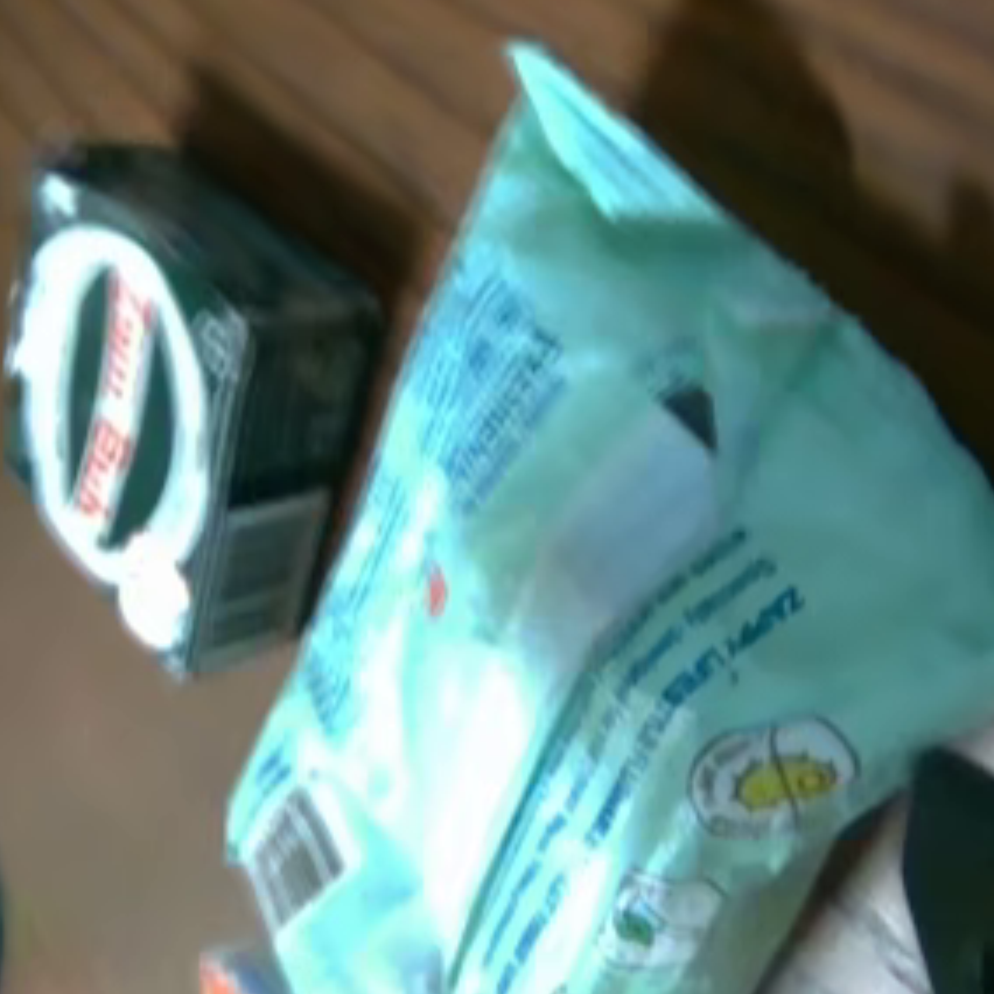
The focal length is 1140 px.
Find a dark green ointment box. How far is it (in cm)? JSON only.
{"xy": [194, 334], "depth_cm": 15.5}
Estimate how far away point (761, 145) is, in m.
0.117
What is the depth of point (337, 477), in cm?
16.9
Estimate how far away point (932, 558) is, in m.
0.088
